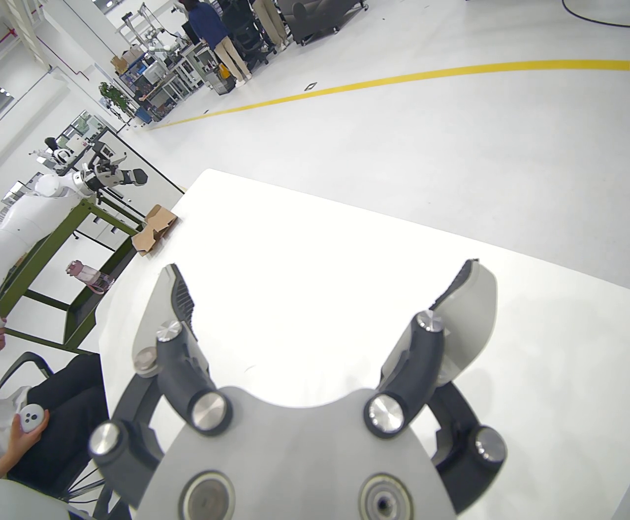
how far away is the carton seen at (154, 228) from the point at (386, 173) Roughly 109.6 cm.
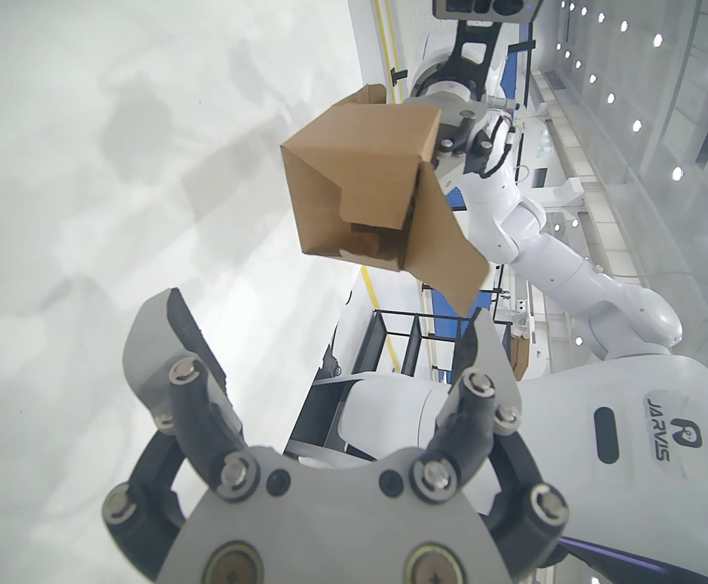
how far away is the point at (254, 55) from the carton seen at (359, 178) Roughly 24.7 cm.
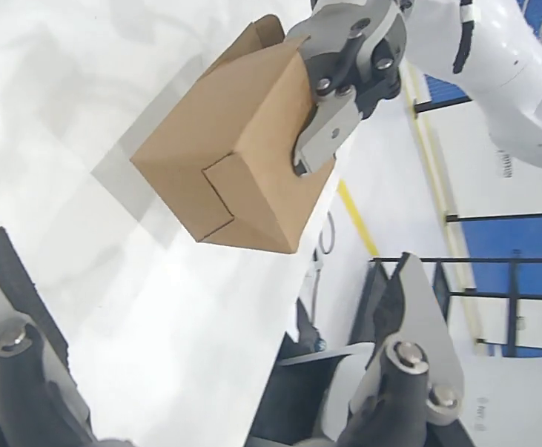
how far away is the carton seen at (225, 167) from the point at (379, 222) Roughly 242.5 cm.
